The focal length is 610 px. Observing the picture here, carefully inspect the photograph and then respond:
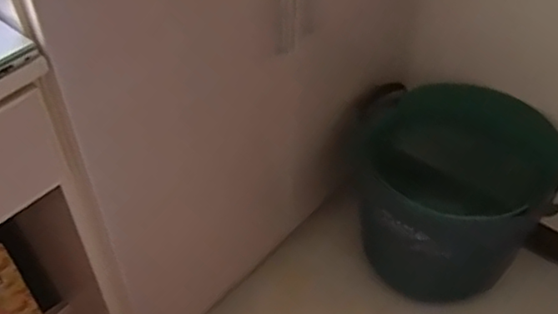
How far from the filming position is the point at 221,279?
1097mm

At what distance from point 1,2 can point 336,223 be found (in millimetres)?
813

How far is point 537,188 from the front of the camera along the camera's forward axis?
1.035m

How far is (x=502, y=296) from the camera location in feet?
3.853

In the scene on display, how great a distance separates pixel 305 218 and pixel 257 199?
0.245 meters

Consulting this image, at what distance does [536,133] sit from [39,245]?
2.782ft

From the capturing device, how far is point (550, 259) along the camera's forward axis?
45.28 inches

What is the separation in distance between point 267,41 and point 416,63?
42.6 centimetres

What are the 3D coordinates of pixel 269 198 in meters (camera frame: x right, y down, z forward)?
(-0.016, 0.073, 1.071)

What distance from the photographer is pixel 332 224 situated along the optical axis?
125.0cm

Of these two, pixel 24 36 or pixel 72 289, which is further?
pixel 72 289

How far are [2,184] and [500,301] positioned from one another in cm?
93.0

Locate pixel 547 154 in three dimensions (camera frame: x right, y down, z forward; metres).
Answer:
(0.445, -0.004, 1.034)

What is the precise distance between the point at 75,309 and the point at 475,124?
2.575ft

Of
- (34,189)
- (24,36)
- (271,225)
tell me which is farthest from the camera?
(271,225)

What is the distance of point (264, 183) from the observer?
1032mm

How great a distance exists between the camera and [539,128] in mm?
1044

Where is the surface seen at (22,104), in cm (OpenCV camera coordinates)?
(-25.4, -5.1, 60.1)

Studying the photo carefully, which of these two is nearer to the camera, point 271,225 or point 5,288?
point 5,288

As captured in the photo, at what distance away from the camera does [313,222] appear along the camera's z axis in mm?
1247

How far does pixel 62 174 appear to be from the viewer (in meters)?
0.687

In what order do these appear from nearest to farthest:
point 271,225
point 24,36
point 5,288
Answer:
point 24,36 < point 5,288 < point 271,225

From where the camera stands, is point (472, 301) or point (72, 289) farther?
point (472, 301)
